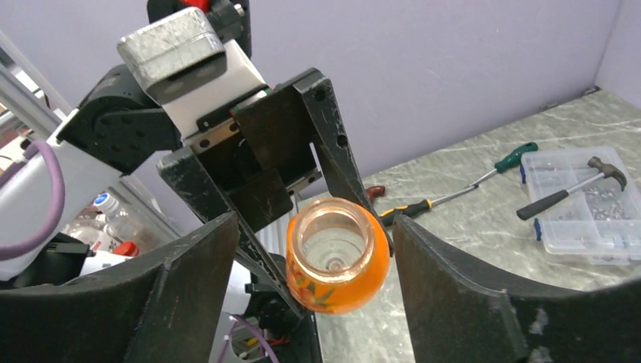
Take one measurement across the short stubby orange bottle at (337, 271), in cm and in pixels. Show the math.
True size ~ 6.1 cm
Opposite edges: (337, 198), (337, 313)
Size in pixels = 313 - 198 = 115 px
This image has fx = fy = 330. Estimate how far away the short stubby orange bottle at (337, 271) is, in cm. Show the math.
Distance = focal length * true size / size in pixels = 330 * 6.1 / 115 = 17.5 cm
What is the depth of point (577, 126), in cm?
64.3
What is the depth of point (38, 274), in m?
0.346
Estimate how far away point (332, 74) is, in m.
0.596
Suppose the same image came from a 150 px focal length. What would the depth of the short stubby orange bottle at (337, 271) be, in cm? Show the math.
Distance = focal length * true size / size in pixels = 150 * 6.1 / 115 = 8.0 cm
